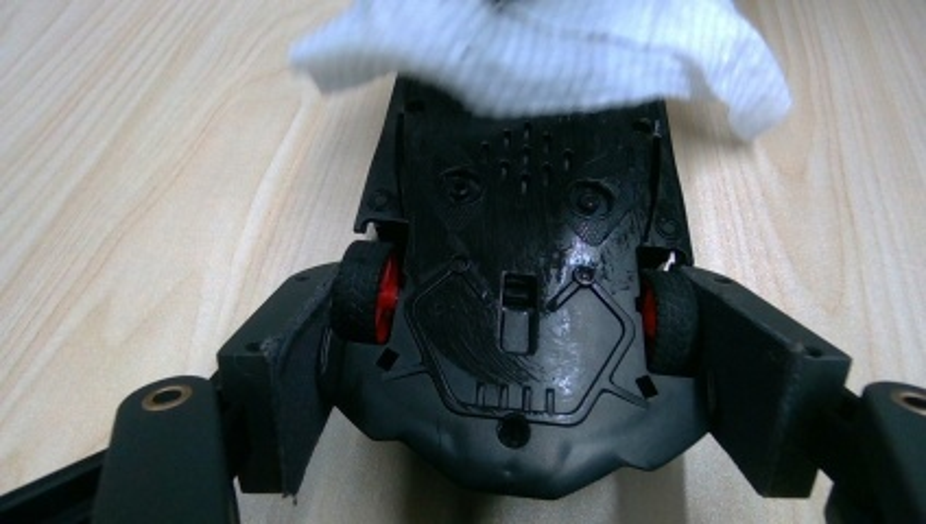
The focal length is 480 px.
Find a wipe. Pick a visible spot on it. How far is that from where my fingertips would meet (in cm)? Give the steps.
Where the fingertips would meet: at (503, 293), depth ≈ 11.4 cm
Wipe: at (529, 57), depth ≈ 9.8 cm
Ahead = object depth - fingertip depth = 9.8 - 11.4 = -1.6 cm
Right of the fingertips ≈ 0.4 cm
Down from the fingertips ≈ -5.0 cm
Straight-line distance = √(ahead² + right² + down²) = √((-1.6)² + 0.4² + (-5.0)²) = 5.3 cm
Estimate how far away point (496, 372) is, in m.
0.07
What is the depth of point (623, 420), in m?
0.07
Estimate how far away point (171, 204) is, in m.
0.14
